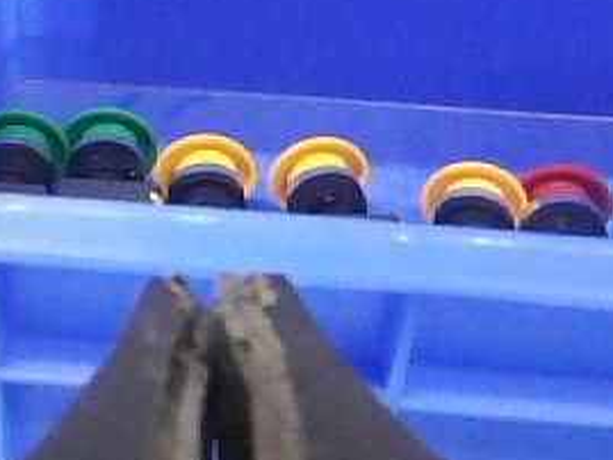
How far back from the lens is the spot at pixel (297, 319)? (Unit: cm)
About 11 cm from the camera.

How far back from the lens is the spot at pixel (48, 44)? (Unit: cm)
About 48 cm from the camera.

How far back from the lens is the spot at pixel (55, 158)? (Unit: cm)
About 41 cm from the camera.

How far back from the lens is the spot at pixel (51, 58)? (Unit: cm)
About 48 cm from the camera.

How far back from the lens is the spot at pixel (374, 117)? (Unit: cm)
About 49 cm from the camera.

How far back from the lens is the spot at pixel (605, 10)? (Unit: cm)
About 48 cm from the camera.

